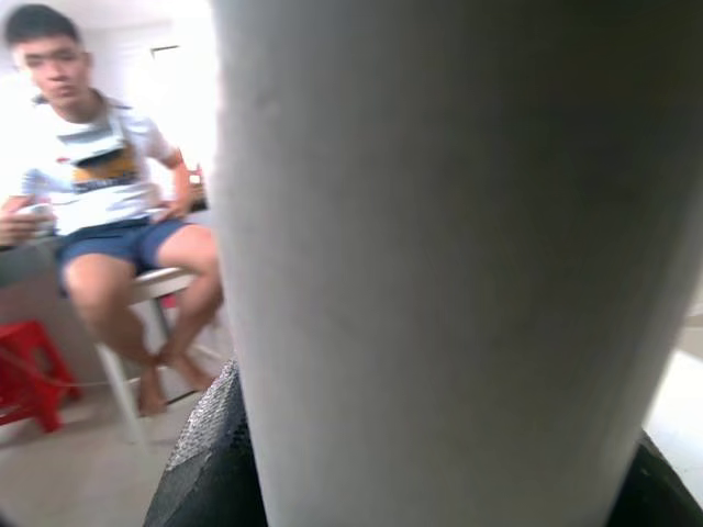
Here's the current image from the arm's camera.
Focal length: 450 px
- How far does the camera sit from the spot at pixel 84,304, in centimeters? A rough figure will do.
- around 96 centimeters
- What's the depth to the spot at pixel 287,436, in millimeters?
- around 61 millimeters
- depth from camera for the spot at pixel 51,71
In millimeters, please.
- around 1023 millimeters
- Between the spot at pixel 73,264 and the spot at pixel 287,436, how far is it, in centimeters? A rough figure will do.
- around 111 centimeters
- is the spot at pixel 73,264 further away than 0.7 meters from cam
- yes
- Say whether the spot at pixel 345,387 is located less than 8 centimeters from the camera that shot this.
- yes
